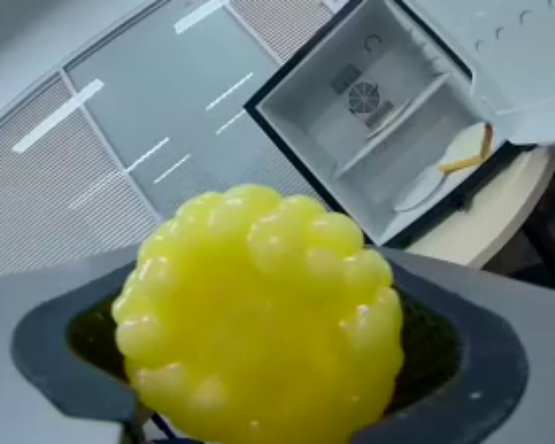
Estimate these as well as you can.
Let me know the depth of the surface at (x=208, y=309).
Close to 76 millimeters.
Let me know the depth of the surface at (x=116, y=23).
Close to 1479 millimeters.
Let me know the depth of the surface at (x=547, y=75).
Close to 322 millimeters.
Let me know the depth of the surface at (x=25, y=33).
Close to 1452 millimeters.
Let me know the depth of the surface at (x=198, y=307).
Close to 76 millimeters.
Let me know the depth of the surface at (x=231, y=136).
Close to 1625 millimeters.
